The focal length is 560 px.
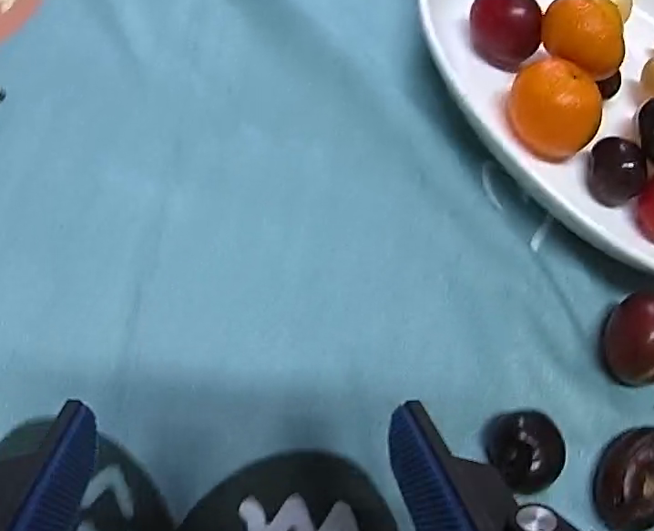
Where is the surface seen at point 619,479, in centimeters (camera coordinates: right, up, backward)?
(11.5, -8.0, -18.2)

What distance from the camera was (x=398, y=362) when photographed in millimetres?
203

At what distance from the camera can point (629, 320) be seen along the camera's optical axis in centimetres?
20.4

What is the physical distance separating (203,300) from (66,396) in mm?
60

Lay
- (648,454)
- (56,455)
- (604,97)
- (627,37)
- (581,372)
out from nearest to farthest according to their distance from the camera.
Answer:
1. (56,455)
2. (648,454)
3. (581,372)
4. (604,97)
5. (627,37)

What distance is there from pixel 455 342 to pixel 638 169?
12.3cm

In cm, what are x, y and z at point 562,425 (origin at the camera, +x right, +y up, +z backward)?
(9.5, -6.3, -20.3)

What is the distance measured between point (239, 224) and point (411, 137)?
8.8 cm

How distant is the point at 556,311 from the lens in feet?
0.73

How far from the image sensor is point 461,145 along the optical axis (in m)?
0.25

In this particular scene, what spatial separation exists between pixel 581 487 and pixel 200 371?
0.509 feet

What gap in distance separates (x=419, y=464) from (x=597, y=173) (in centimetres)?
19.1

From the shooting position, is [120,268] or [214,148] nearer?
[120,268]

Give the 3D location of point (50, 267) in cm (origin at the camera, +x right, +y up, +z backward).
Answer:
(-10.3, -0.1, -19.2)

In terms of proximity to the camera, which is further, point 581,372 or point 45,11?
point 45,11

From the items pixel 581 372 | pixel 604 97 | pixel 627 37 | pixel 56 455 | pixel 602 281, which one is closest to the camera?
pixel 56 455

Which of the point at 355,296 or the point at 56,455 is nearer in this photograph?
the point at 56,455

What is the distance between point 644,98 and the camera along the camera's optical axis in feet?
0.90

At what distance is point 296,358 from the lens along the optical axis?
196 mm

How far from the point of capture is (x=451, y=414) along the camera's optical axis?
198mm

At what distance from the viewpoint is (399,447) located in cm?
11.7

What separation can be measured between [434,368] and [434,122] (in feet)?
0.37

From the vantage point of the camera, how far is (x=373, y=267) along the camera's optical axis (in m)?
0.22
